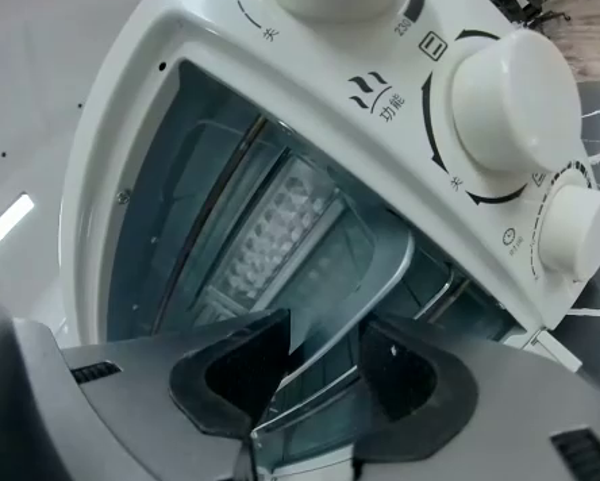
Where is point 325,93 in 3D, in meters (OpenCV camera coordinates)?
(0.005, -0.033, 0.039)

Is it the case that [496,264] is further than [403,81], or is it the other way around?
[496,264]

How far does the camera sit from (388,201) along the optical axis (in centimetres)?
5.8

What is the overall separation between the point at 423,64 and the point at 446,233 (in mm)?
50

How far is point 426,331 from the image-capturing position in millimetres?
66

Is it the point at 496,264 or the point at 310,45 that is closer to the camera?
the point at 310,45

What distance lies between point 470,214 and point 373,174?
3.3cm

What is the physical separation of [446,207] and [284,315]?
0.080 meters

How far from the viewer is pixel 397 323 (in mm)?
75

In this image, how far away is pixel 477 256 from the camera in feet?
0.190

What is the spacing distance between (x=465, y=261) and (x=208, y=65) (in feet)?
0.372

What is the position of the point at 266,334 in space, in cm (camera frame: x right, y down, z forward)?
(-1.4, 3.8, 8.1)

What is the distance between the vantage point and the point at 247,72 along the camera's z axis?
40 mm

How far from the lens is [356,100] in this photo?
3.8cm

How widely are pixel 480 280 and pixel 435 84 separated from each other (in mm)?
83

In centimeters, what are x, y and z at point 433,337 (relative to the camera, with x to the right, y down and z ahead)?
(4.7, 3.6, 6.3)

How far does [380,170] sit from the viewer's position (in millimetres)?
49

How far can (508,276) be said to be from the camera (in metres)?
0.059

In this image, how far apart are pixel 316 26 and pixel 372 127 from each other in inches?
1.09

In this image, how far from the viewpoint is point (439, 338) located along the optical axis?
0.199ft
